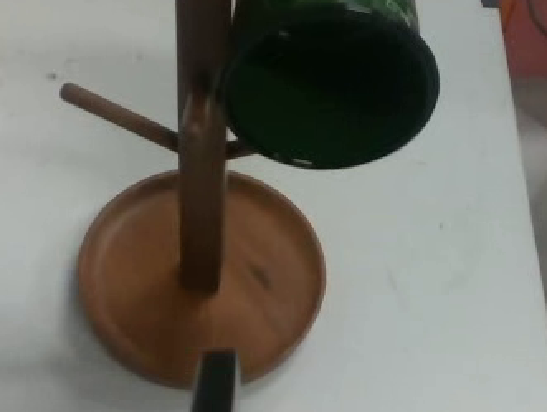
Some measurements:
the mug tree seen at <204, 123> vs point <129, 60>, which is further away Point <129, 60> is more distant.
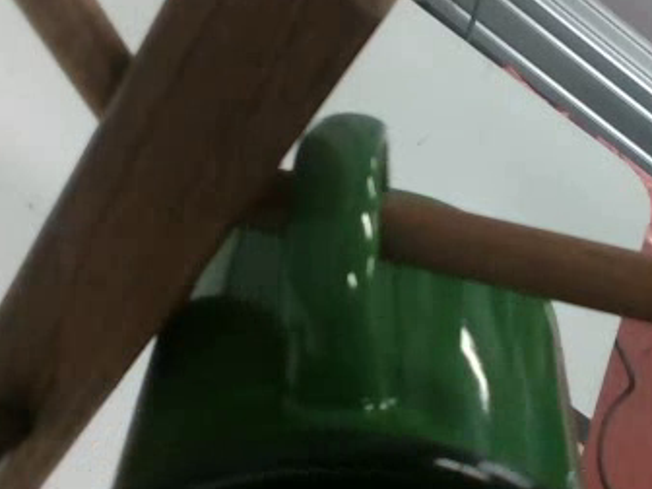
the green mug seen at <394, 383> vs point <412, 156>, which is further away Point <412, 156> is more distant.
